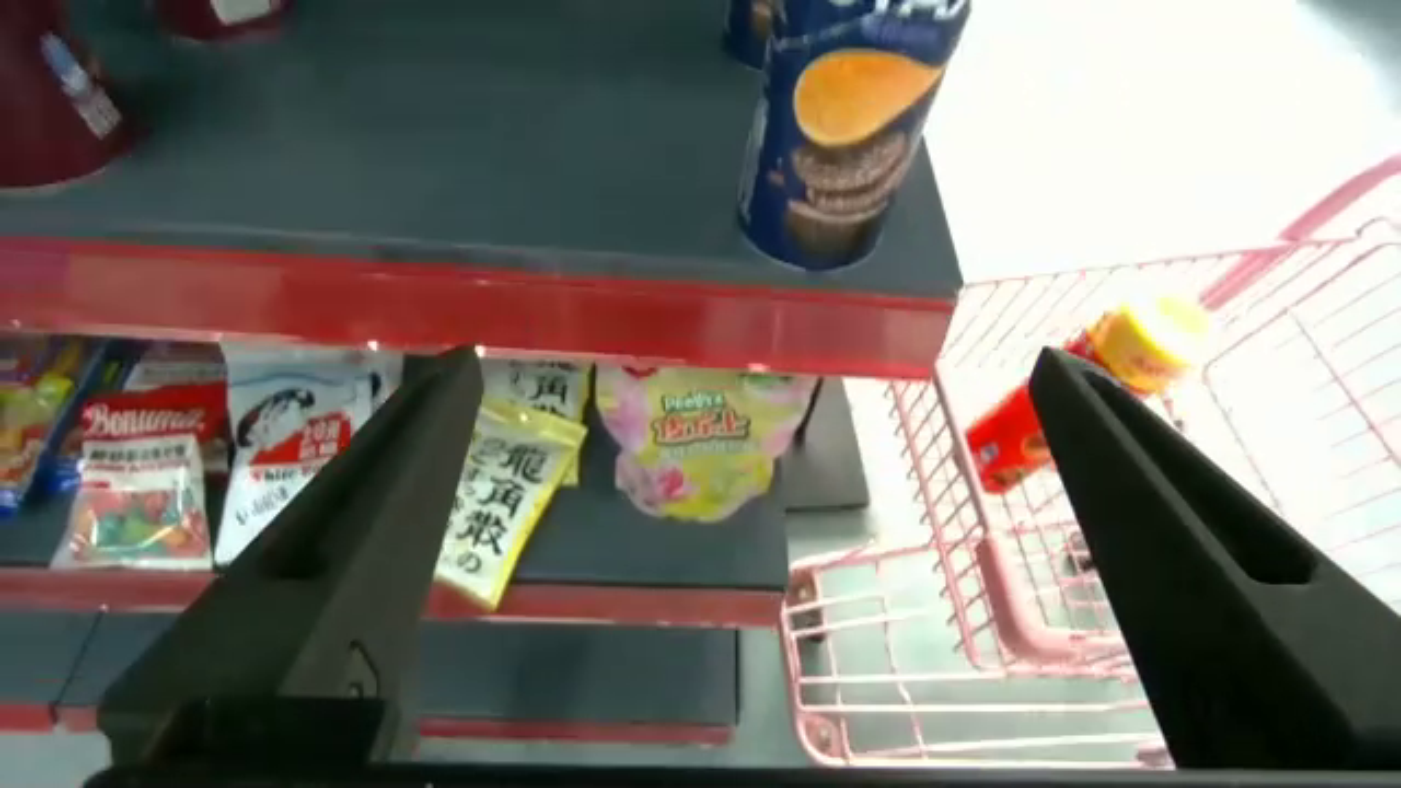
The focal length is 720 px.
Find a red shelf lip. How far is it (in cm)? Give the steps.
Pixel: (79, 285)
Endpoints: (472, 343), (477, 269)
Span in the image = √((477 - 472)² + (343 - 269)²) = 74 px
Real span ≈ 3.2 cm
Depth = focal length · real span / span in the image = 720 · 3.2 / 74 = 31.1 cm
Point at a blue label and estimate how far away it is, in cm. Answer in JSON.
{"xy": [859, 51], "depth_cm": 21.8}
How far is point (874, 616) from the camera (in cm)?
115.3
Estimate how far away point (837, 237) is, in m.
0.280
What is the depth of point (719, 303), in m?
0.295
